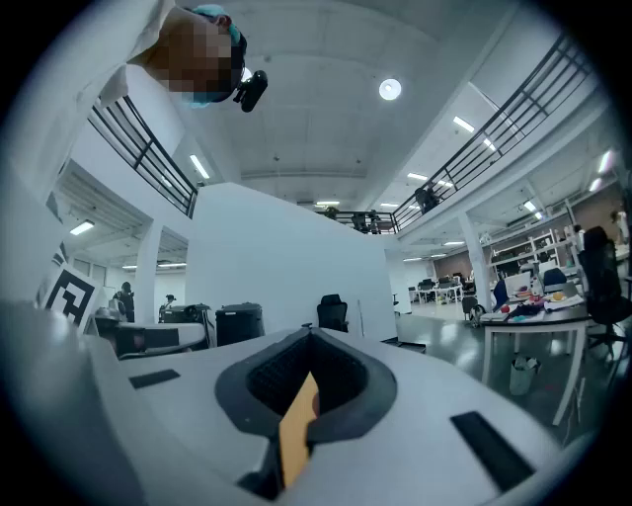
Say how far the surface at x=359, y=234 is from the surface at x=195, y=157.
roughly 5143mm
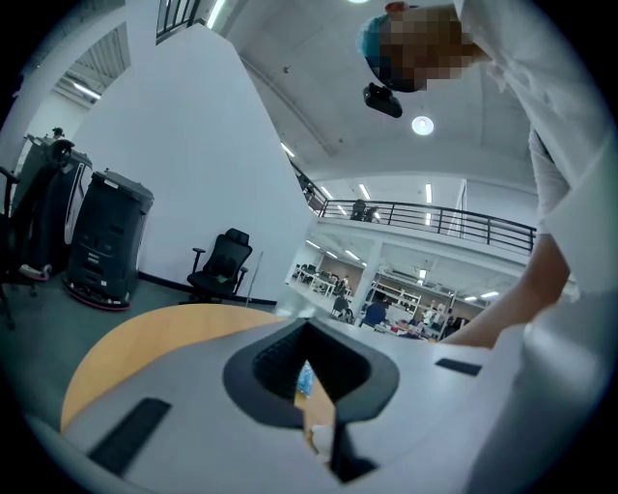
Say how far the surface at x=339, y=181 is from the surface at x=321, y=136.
roughly 2054mm
